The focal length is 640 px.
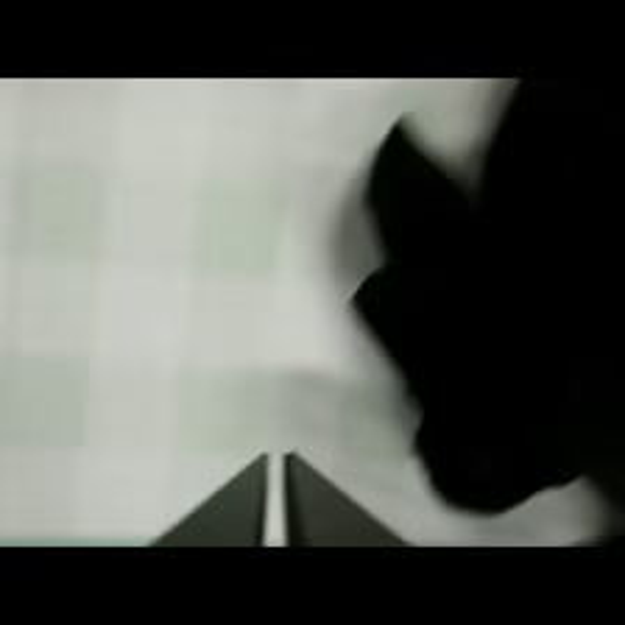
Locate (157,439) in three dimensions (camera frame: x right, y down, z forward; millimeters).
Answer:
(-55, 44, 308)

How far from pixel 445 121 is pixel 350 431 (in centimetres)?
16.2

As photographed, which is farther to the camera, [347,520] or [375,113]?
[375,113]

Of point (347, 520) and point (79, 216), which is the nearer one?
point (347, 520)

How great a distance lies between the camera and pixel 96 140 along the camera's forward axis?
0.945 ft

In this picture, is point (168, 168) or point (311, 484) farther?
point (168, 168)

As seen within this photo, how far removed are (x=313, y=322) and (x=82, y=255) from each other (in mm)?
115

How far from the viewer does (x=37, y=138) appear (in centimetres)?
28.3

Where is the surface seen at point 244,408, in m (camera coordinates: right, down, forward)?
(-0.013, 0.030, 0.315)

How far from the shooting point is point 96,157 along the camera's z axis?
0.289m

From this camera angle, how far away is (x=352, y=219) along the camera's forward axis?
0.316 metres

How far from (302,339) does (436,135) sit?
0.121m

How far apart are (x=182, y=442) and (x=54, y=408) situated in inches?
2.43

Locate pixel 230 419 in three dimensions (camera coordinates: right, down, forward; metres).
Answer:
(-0.020, 0.036, 0.315)

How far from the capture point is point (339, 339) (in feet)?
1.057

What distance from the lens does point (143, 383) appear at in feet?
1.000

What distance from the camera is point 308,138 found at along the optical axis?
1.005 feet

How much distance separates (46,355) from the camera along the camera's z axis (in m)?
0.294

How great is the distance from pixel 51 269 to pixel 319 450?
0.156 m

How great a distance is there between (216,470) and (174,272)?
99mm

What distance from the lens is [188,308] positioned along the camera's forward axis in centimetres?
30.5
